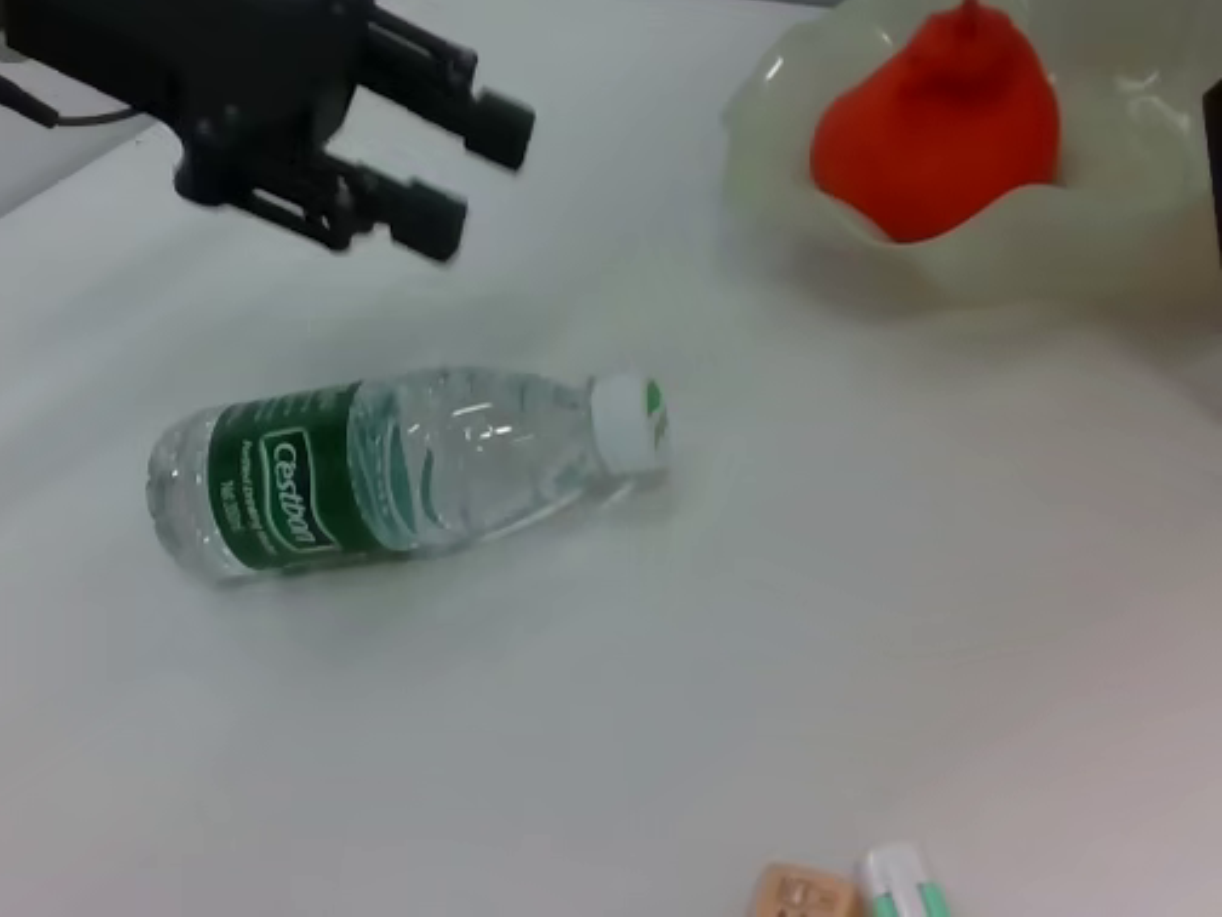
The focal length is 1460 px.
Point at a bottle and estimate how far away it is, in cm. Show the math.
Location: (427, 462)
Endpoints: (152, 511), (665, 417)
Apparent size = sqrt((665 - 152)^2 + (511 - 417)^2) = 522 px
Real size: about 17.7 cm
Distance from the camera = focal length * real size / apparent size = 1460 * 17.7 / 522 = 49.5 cm
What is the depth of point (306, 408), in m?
0.488
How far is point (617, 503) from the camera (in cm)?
48.7
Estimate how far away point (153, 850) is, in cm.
43.7
